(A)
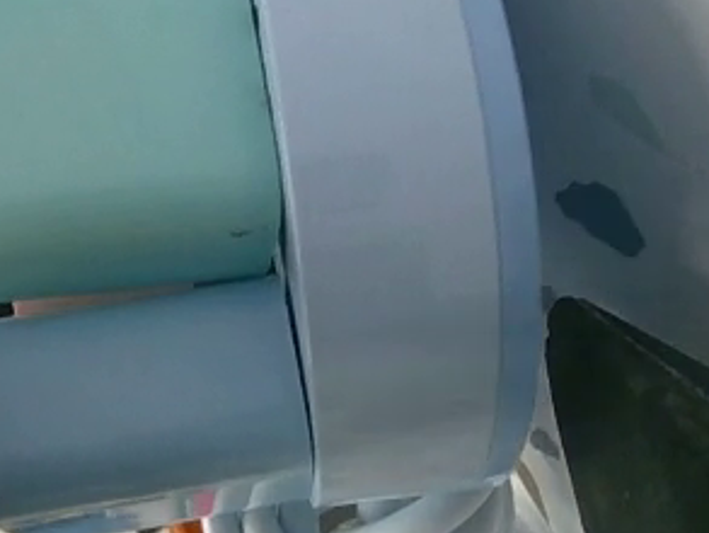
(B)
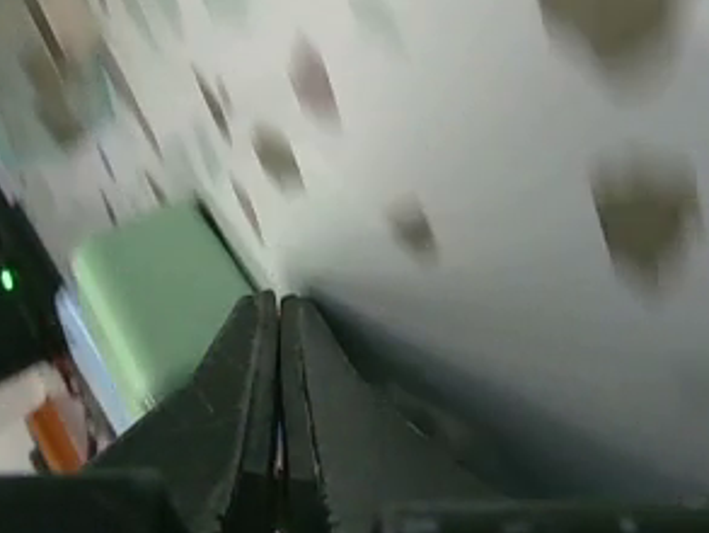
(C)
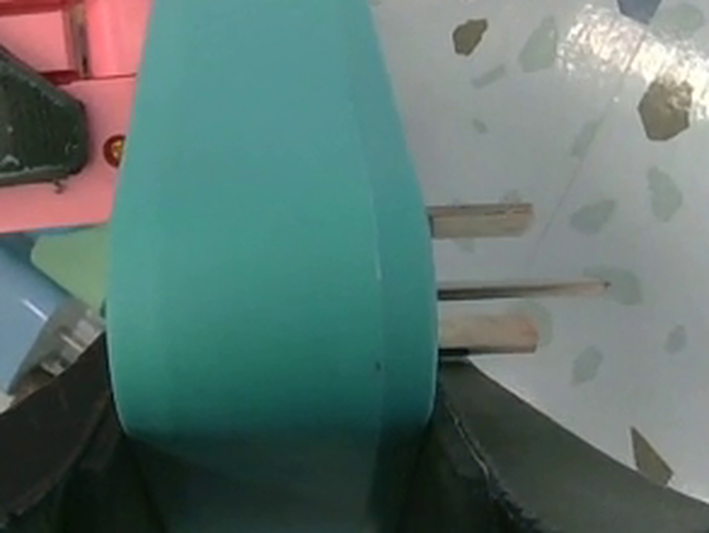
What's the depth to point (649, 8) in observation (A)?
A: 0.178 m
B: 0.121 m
B

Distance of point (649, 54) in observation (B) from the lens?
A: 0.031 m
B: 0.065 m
B

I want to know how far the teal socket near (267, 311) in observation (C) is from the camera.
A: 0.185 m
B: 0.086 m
B

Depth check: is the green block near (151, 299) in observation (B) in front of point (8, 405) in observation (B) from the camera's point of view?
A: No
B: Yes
B

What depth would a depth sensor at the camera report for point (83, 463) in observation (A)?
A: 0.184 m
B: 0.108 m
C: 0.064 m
B

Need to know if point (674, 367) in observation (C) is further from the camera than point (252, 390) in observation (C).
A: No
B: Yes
B

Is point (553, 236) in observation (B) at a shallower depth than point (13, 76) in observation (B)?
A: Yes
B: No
A

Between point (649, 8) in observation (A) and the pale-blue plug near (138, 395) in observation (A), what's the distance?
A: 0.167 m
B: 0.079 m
B

